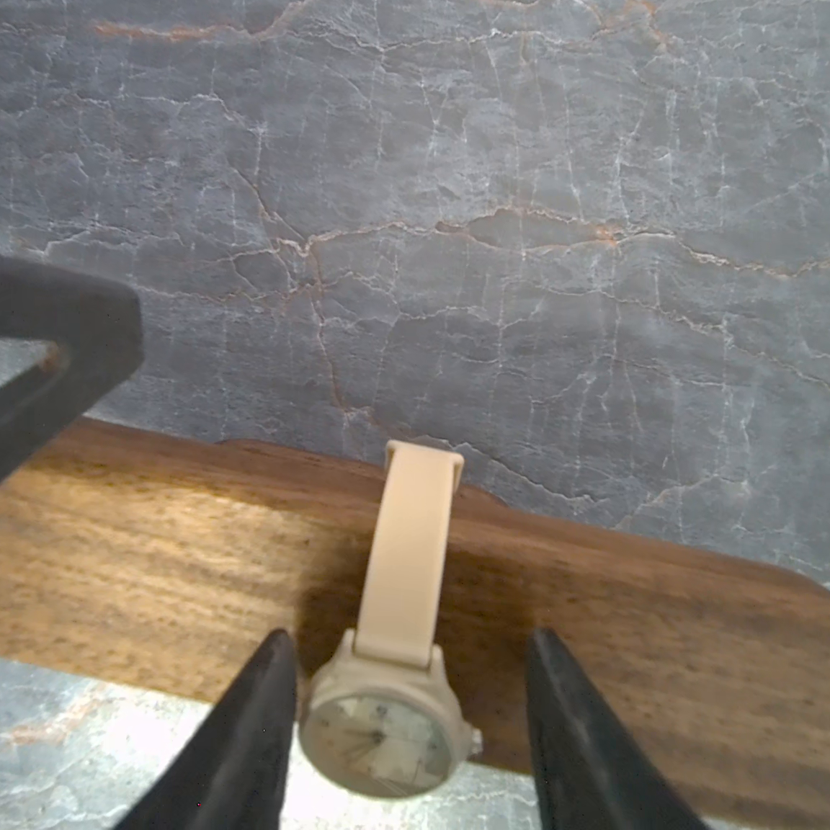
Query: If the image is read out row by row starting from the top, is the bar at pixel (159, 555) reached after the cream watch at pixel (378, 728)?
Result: no
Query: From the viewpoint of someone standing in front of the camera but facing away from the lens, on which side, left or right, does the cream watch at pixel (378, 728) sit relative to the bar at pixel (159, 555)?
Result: right
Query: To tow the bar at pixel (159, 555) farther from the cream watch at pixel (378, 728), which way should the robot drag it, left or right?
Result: left
